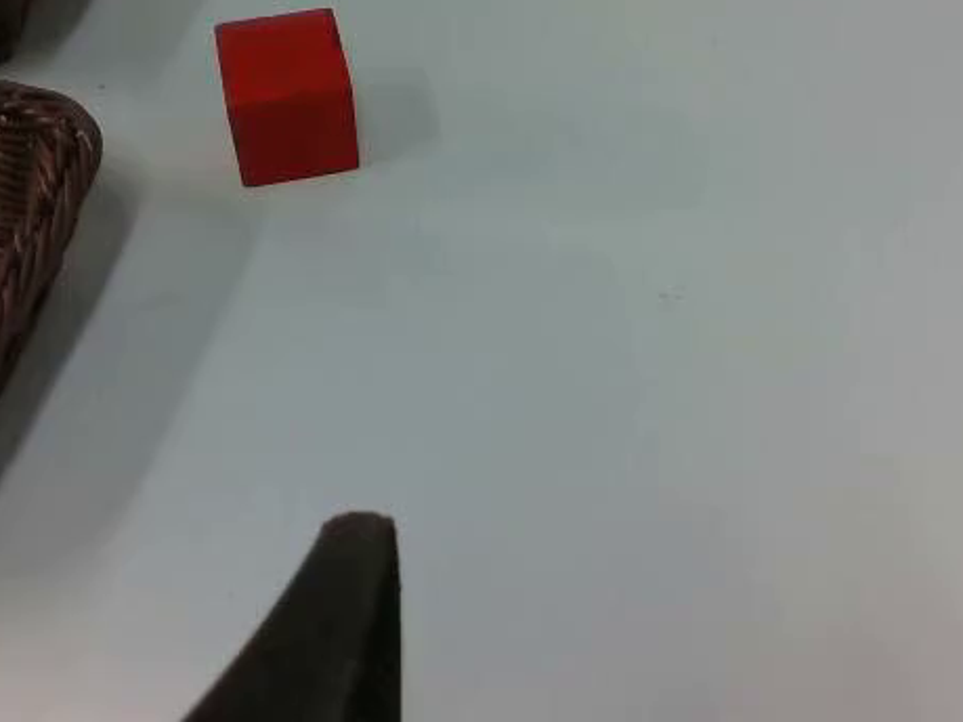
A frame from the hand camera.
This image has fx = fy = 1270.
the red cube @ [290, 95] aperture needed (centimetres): 5
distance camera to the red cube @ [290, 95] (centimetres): 50
